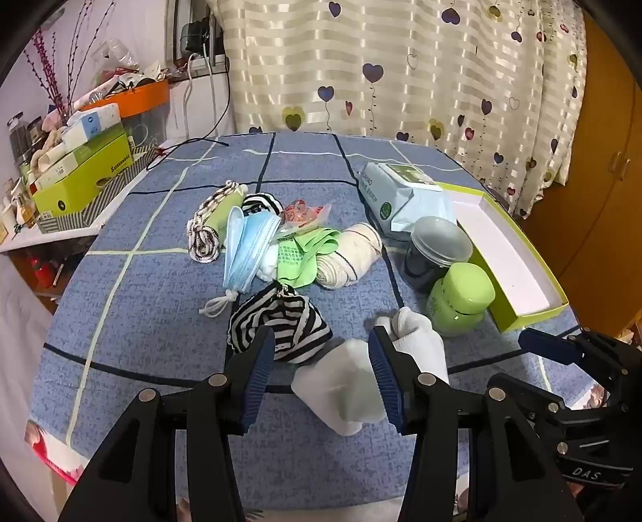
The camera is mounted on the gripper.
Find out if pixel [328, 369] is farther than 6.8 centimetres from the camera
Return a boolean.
true
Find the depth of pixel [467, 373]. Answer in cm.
roughly 19 centimetres
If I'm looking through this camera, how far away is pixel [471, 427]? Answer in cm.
roughly 6 centimetres
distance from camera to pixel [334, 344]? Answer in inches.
roughly 8 inches
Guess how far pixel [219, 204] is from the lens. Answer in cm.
roughly 26 centimetres
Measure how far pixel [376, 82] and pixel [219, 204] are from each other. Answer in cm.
roughly 64 centimetres
